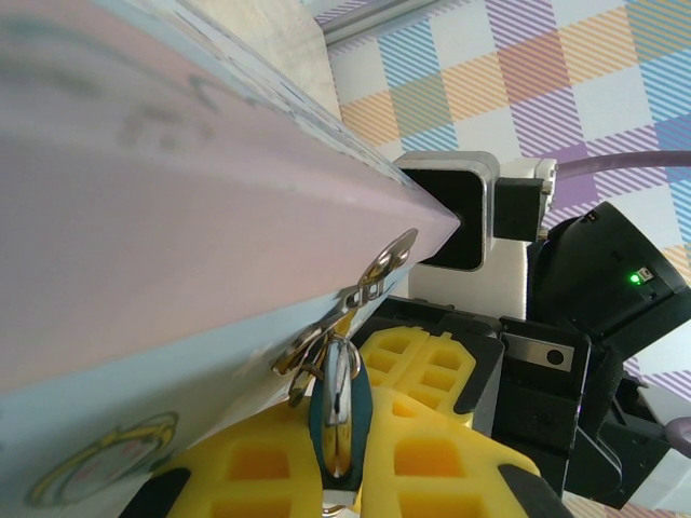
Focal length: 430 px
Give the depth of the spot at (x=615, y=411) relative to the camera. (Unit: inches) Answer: The depth is 9.6in.
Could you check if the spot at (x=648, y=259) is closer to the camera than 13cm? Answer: no
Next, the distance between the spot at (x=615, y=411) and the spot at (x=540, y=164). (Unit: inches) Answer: They're about 6.6in apart.
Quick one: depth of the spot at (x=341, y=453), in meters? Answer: 0.068m.
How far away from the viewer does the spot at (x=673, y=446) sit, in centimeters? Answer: I'd estimate 22.9cm.
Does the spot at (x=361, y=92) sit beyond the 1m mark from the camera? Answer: no
